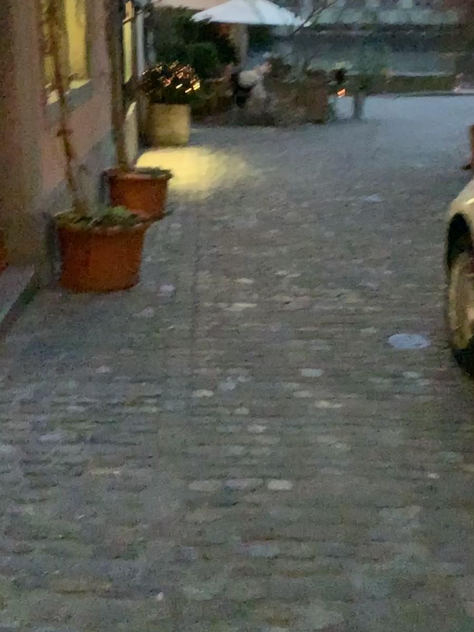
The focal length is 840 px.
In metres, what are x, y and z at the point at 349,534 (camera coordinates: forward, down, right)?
(2.35, 0.60, 0.31)

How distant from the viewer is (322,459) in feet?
9.09

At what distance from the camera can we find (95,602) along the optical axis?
2065 mm

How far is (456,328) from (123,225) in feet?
6.96

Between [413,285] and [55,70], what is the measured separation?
2.29 m

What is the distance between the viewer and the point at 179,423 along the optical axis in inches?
118

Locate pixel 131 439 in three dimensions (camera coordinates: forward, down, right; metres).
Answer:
(2.87, 0.41, -0.35)

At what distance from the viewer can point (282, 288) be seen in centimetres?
447

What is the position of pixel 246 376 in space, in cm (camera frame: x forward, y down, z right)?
(341, 24, 4)

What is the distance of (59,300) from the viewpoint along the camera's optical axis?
14.1ft

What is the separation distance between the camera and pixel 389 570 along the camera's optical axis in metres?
2.20

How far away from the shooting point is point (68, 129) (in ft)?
15.8

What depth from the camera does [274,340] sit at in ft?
12.5

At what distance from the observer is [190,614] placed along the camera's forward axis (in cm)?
203

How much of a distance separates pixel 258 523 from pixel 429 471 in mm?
640
